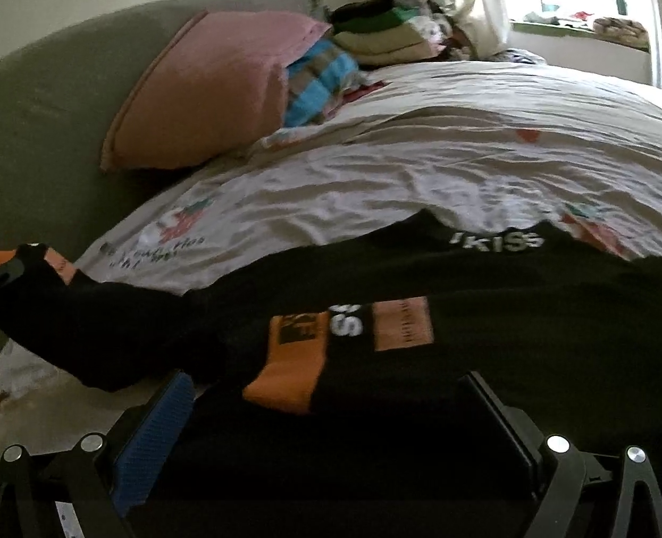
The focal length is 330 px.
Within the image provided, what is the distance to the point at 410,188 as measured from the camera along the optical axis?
40.0 centimetres

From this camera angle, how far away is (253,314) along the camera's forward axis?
28.3cm

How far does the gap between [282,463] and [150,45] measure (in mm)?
1024

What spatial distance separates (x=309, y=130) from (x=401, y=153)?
0.197 m

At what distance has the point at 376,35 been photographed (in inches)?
53.71

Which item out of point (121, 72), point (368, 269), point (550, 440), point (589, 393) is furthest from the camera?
point (121, 72)

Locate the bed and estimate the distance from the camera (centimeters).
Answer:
[434, 169], 42.7 centimeters

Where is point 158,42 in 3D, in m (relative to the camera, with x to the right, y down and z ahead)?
(-0.493, -0.669, 0.680)

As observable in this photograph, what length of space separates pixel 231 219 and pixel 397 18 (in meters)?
1.515

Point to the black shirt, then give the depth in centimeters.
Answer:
(487,328), 20.9 centimeters

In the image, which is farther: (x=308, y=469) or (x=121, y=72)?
(x=121, y=72)

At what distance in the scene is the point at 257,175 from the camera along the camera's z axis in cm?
55.8

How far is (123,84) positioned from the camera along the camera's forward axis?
0.616m

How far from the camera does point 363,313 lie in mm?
249

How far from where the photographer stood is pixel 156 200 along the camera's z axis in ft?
1.856

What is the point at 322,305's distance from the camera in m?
0.273

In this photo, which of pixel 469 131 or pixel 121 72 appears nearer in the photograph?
pixel 469 131

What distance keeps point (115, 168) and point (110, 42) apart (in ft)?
1.275

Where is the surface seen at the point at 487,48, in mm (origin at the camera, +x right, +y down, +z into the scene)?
(1106, -1571, 1724)

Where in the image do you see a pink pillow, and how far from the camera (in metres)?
[206, 89], 0.571 metres
